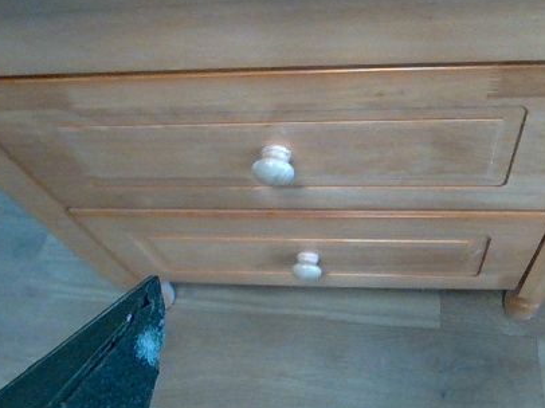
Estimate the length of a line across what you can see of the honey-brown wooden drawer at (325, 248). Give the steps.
Real size: about 36.7 cm
Endpoints: (109, 247), (534, 250)
Size in the image = sqrt((534 - 109)^2 + (250 - 247)^2) = 425 px
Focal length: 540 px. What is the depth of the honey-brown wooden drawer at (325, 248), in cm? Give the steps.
Distance = focal length * real size / size in the image = 540 * 36.7 / 425 = 46.6 cm
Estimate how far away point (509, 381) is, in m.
0.557
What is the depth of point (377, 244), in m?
0.429
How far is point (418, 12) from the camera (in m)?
0.231
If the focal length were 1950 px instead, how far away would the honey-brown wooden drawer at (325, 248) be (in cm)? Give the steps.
Distance = focal length * real size / size in the image = 1950 * 36.7 / 425 = 168.4 cm
